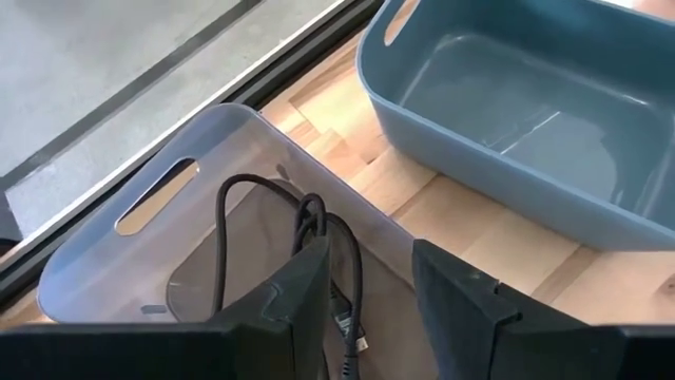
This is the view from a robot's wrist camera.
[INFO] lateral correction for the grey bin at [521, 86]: right
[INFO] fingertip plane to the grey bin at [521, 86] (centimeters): 17.0
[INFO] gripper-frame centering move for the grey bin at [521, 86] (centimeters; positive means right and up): (12.5, 4.4)
